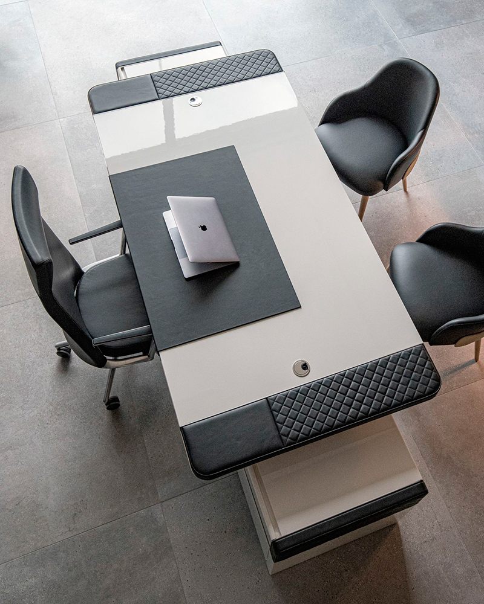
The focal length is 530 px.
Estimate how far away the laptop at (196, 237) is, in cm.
186.8
